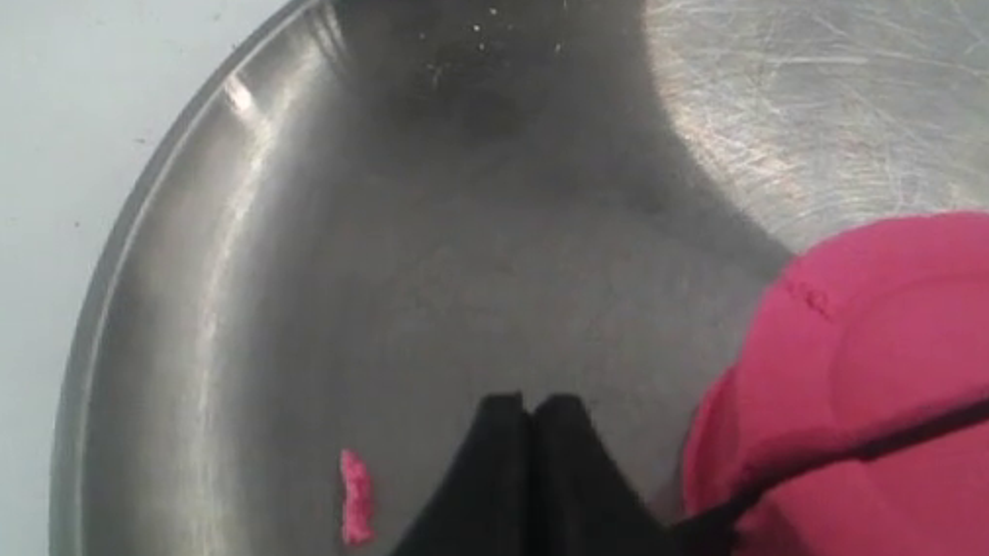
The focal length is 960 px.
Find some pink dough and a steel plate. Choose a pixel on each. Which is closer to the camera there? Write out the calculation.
Pink dough: at (359, 490), depth ≈ 14.7 cm
Steel plate: at (525, 157), depth ≈ 19.2 cm
Depths: 14.7 < 19.2
Closer to the camera: pink dough
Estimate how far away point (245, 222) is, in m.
0.173
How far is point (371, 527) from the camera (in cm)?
14.4
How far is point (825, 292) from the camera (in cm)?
13.3
